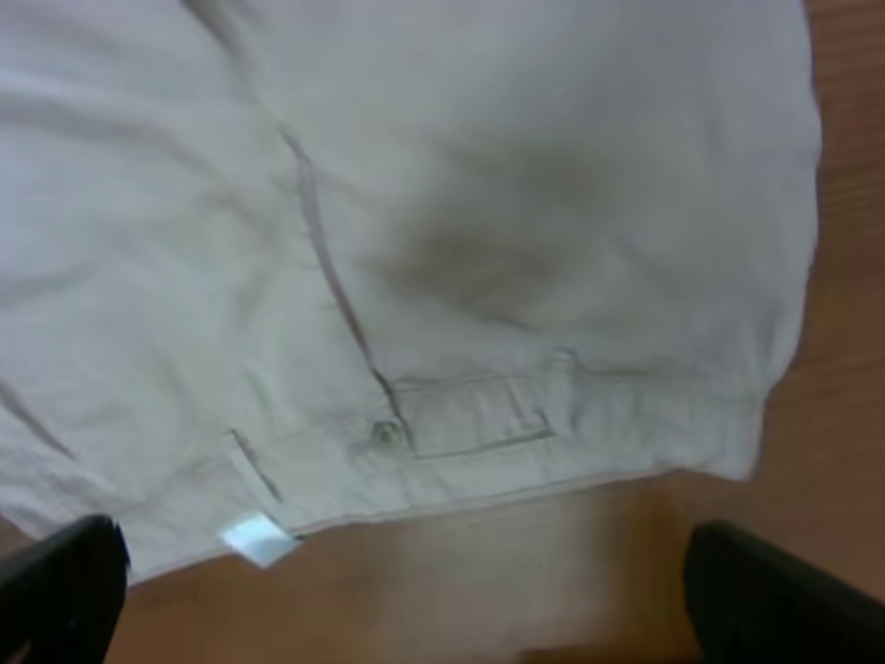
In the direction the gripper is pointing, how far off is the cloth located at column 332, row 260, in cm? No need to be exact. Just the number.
24
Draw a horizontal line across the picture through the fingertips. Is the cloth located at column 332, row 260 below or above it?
above
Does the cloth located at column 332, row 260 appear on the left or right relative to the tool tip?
left
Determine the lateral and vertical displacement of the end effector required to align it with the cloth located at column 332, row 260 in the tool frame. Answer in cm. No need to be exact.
left 4 and down 3
